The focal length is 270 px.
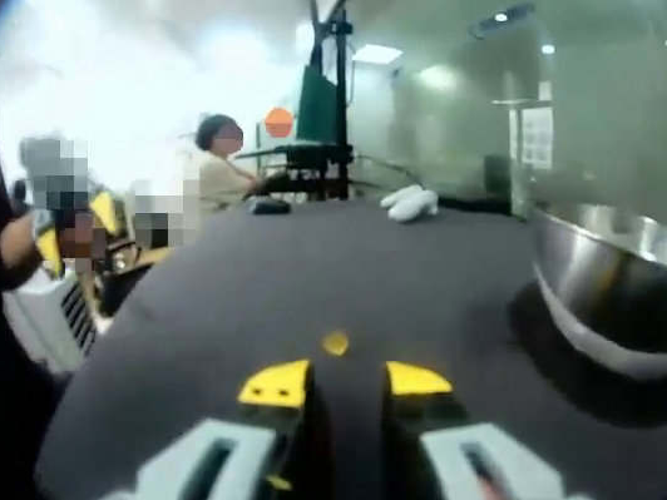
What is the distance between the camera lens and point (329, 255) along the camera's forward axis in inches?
12.98

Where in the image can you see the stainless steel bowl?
(637, 278)

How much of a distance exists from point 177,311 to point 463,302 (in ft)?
0.826

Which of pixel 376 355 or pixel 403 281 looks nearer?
pixel 376 355

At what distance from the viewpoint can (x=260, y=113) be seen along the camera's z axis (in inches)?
134.88

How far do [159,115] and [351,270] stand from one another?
4216 millimetres

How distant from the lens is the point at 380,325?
0.184 meters

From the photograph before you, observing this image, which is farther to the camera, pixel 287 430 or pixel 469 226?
pixel 469 226

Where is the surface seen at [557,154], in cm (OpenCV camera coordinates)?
(47.0, -20.1, 37.9)

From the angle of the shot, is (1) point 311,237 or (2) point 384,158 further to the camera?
(2) point 384,158

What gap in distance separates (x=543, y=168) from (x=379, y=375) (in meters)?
0.587

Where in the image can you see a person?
[221, 172]

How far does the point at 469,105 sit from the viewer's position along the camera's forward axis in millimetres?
615

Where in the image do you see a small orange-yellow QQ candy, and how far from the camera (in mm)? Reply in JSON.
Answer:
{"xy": [335, 343], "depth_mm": 165}

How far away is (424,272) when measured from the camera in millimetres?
266

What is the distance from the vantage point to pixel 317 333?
0.179 metres

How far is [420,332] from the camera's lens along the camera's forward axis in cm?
17.2

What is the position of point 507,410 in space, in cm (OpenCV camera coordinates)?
(8.8, 8.4, 9.5)

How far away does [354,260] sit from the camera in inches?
12.15

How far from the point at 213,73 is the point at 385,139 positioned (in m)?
3.426
